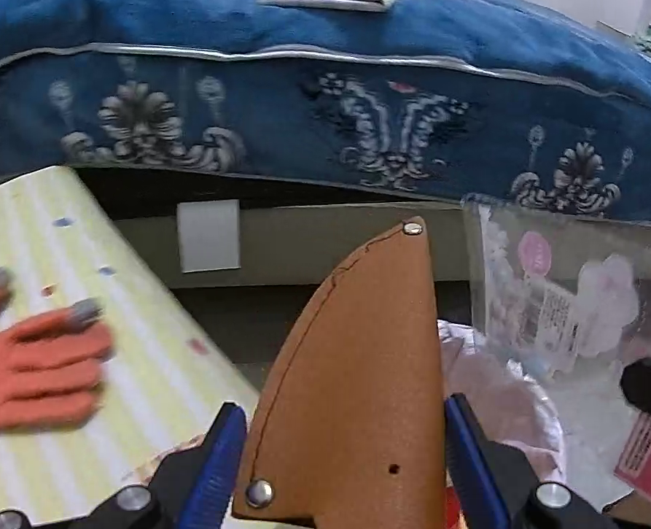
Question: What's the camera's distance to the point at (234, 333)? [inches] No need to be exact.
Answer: 31 inches.

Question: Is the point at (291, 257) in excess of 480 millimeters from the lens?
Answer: Yes.

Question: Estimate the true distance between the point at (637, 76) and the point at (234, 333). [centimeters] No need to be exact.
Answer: 79 centimeters.

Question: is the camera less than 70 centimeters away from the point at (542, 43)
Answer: Yes.

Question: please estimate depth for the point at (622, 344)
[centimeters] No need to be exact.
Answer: 14 centimeters.

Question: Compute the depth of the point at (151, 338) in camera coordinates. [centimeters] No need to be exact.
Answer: 25 centimeters.

